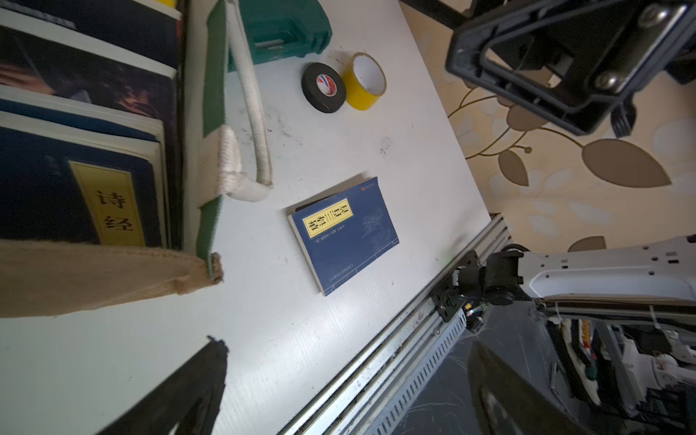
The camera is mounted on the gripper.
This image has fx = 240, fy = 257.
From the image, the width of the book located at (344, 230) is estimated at 5.0 inches.
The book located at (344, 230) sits 15.8 inches from the camera.
